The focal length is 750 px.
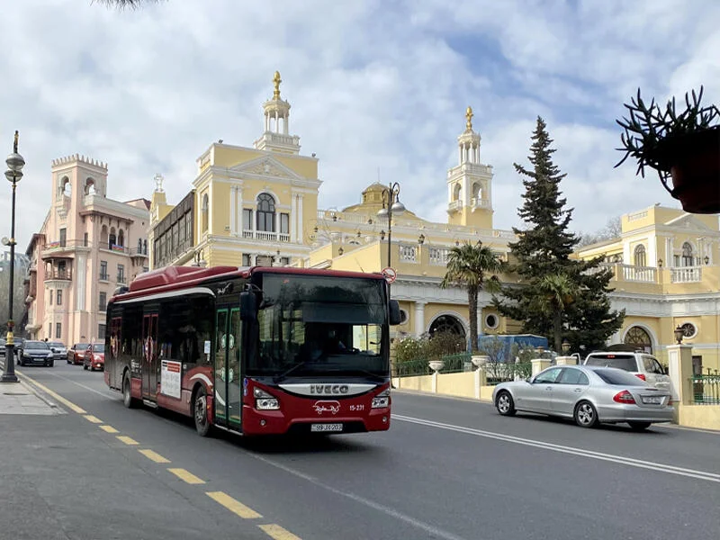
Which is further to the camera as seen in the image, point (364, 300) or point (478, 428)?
point (478, 428)

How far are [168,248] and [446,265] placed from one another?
36917 millimetres

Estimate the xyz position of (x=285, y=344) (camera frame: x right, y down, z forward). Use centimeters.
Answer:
(-112, 112, 1134)

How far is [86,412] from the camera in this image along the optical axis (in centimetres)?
1659

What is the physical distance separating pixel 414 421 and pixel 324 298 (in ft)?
19.2

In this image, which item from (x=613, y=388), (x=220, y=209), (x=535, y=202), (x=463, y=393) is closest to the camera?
(x=613, y=388)

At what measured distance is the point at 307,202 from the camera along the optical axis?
57938 millimetres

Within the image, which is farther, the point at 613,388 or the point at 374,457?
the point at 613,388

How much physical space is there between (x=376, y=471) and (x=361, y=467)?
35cm

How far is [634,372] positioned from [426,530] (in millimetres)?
14662

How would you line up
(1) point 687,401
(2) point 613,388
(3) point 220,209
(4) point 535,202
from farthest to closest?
(3) point 220,209 > (4) point 535,202 > (1) point 687,401 > (2) point 613,388

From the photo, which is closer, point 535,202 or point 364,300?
point 364,300

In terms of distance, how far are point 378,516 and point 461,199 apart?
6767 cm

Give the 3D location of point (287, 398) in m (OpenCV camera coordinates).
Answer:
(-1.06, 1.88, 11.09)

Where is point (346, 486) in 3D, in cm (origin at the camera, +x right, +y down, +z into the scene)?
(-16, 251, 874)

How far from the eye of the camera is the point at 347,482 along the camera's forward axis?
354 inches

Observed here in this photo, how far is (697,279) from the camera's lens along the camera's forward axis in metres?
43.5

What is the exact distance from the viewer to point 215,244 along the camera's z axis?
175 feet

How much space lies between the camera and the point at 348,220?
61.1m

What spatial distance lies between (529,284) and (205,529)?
3468cm

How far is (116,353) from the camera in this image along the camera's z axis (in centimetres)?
1934

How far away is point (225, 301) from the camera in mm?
12344

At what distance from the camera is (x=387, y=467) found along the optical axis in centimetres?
1020
